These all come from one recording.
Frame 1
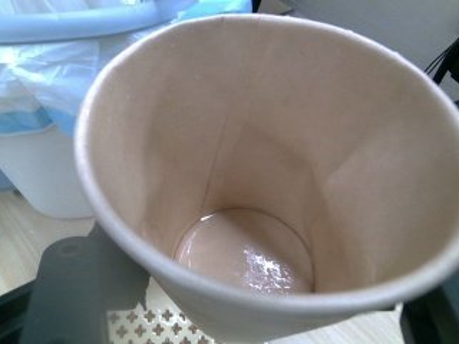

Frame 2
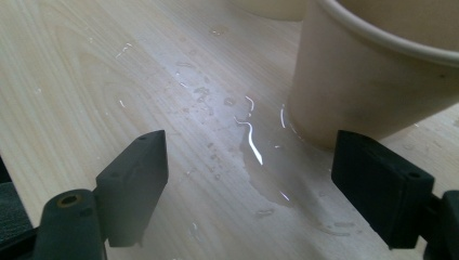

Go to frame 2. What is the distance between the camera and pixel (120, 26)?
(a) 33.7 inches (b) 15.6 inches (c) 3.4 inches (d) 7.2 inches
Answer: d
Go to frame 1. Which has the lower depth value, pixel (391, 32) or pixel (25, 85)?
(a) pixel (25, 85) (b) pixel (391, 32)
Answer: a
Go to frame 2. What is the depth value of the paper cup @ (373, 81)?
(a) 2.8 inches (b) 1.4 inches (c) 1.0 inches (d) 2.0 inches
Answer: a
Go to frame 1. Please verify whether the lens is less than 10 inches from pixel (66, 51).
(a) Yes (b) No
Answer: a
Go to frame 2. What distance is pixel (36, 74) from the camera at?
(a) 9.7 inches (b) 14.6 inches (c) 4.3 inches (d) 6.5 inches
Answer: d
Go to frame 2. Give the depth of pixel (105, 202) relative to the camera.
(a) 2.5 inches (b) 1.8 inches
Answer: a
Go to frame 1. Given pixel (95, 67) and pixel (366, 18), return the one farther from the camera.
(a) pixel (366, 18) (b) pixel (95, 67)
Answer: a
